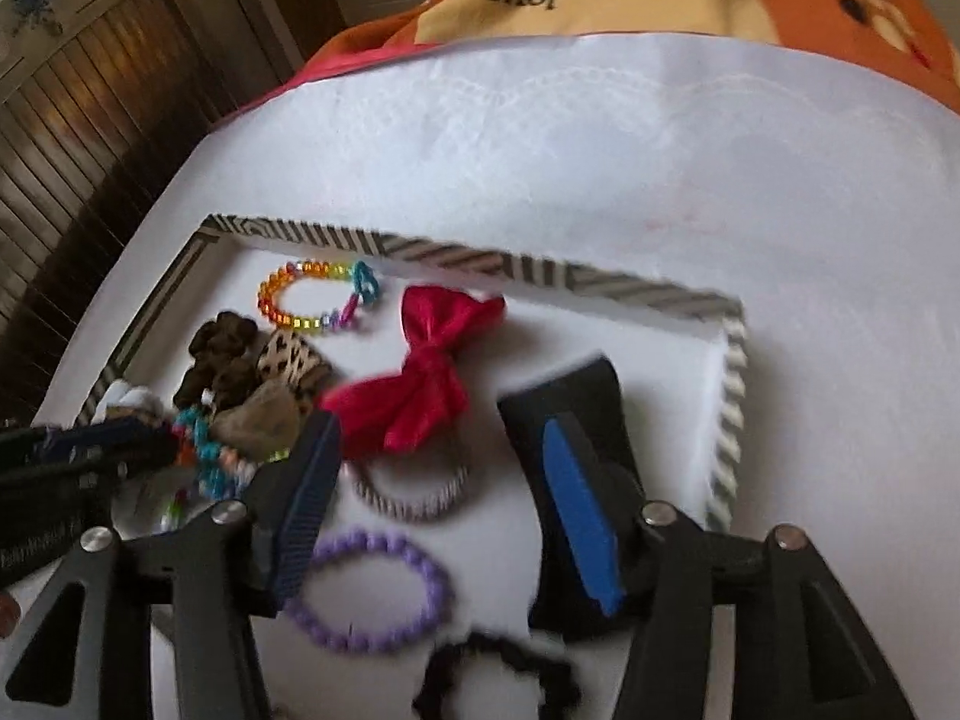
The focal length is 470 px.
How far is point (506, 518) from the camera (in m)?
0.18
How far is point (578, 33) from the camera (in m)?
0.26
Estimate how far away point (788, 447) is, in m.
0.16
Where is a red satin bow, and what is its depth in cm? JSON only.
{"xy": [397, 411], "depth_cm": 18.7}
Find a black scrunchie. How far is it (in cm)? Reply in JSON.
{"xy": [558, 683], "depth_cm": 12.4}
